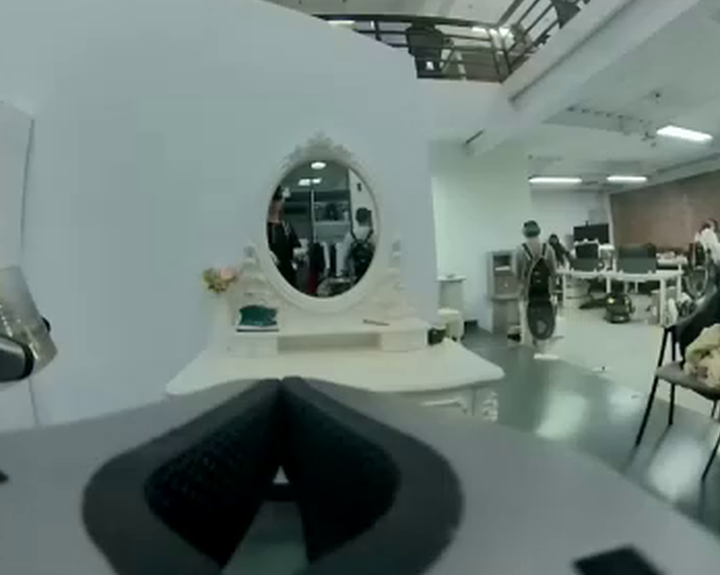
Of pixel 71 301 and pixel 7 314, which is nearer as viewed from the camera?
pixel 7 314

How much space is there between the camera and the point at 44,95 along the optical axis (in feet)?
2.93

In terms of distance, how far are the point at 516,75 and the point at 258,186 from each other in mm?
3292

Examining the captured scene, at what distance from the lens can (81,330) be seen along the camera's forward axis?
1.12 m

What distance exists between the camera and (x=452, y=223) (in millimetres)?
4576

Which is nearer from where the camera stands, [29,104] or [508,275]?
[29,104]

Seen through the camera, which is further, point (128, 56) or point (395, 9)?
point (395, 9)

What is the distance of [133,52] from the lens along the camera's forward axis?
3.242 feet

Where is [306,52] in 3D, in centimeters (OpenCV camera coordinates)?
(-19.6, -106.6, 115.6)

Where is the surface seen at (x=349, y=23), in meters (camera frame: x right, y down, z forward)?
(0.047, -3.002, 2.843)

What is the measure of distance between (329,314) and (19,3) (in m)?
2.76

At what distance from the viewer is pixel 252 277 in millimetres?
1189

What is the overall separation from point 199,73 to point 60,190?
36.20 inches

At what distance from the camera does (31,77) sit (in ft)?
2.76

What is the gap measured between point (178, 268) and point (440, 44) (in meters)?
3.75

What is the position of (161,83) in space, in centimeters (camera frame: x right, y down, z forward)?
(-89.2, -94.5, 104.6)

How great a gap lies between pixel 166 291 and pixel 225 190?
51.8cm

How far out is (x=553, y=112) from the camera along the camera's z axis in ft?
9.27

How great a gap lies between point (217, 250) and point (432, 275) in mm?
908

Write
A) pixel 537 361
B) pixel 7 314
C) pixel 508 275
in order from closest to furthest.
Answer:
pixel 7 314 < pixel 537 361 < pixel 508 275

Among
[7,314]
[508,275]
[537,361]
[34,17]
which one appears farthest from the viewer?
[508,275]

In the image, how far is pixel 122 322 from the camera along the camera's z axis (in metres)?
1.15

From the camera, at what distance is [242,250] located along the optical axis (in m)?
1.20
